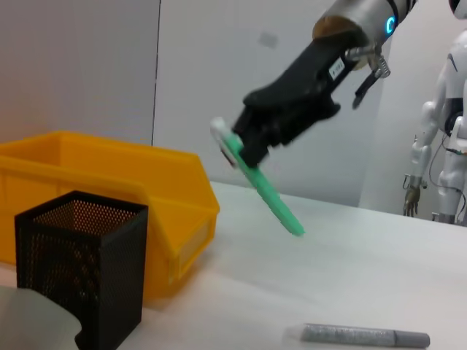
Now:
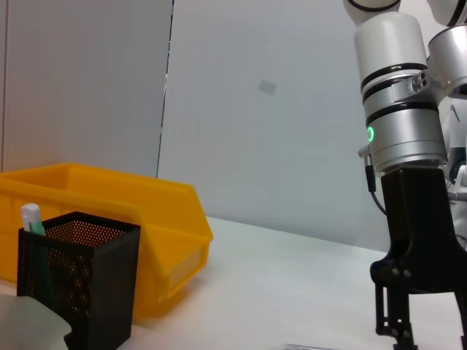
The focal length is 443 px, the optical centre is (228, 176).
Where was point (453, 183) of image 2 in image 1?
[449, 135]
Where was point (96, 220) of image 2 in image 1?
[98, 200]
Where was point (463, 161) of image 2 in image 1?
[460, 112]
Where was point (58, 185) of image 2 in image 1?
[51, 156]
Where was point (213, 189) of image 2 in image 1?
[212, 153]
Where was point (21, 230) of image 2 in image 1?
[17, 216]
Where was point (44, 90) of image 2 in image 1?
[29, 52]
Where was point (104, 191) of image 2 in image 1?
[101, 162]
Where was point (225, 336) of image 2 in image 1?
[240, 315]
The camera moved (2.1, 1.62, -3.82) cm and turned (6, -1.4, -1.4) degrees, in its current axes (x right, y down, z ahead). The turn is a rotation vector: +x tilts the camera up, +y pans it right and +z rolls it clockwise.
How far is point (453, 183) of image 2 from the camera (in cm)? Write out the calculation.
In image 1: (449, 135)
Lens distortion: small
With the camera's turn undone = (449, 135) rotated by (-6, 1.4, 1.4) degrees = (462, 187)
Parallax in x = 462 − 453 = 9 px, too small to triangulate
Depth by eye ≈ 193.4 cm
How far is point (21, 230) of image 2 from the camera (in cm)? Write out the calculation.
In image 1: (17, 216)
Lens distortion: small
With the camera's turn undone = (17, 216) rotated by (-6, 1.4, 1.4) degrees = (26, 258)
Parallax in y = 258 − 230 = 28 px
Pixels from centre = 258 − 176 = 82 px
Depth = (focal length × move down − pixels from centre × move ahead) ÷ parallax = (443 × 1.62 − 82 × (-3.82)) ÷ 28 = (717.66 − (-313.24)) ÷ 28 = 1030.9 ÷ 28 = 36.8 cm
